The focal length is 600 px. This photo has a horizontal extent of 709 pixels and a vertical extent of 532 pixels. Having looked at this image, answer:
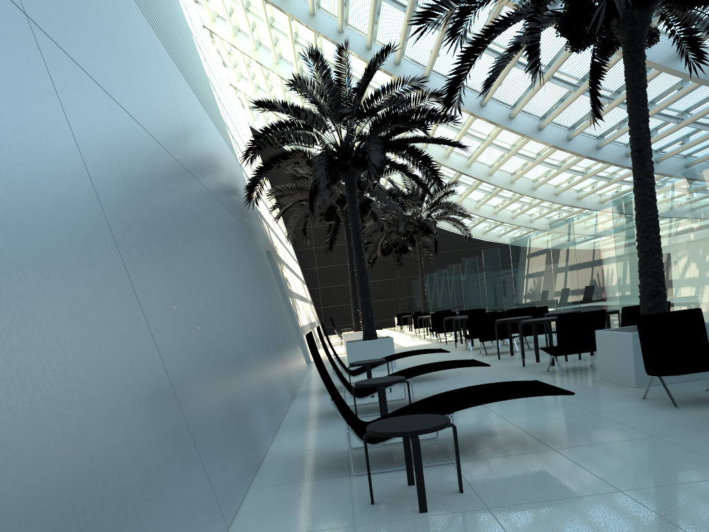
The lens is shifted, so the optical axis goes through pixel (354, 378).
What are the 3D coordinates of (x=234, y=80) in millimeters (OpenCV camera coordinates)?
(-5898, -14608, 29635)

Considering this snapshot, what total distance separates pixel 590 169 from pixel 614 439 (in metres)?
19.7

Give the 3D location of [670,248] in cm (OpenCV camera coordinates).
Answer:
(472, -194, 902)

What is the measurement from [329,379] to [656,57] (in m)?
11.7

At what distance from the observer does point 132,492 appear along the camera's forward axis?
8.73 ft

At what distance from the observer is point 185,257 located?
544 cm

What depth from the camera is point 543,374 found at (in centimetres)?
909

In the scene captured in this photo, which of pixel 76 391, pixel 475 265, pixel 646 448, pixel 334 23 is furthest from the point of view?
pixel 475 265

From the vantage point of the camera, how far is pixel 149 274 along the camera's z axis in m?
4.13

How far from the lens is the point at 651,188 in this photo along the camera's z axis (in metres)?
7.29

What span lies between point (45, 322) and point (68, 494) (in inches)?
28.7

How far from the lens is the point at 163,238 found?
4.89 m

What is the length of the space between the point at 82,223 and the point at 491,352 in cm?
1133

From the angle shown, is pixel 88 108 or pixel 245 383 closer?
pixel 88 108

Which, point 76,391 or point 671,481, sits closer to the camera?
point 76,391

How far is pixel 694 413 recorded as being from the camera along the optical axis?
17.8 feet

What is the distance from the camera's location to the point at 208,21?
23.6 m

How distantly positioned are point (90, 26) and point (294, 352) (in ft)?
27.4

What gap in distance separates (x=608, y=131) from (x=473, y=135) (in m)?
4.95

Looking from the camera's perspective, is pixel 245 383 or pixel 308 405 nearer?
pixel 245 383

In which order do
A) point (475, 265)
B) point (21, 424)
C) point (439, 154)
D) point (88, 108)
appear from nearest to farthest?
point (21, 424), point (88, 108), point (475, 265), point (439, 154)

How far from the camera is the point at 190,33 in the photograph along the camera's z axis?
15.5 meters

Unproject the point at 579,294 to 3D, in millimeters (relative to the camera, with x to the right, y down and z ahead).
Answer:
(4686, -1744, 12590)
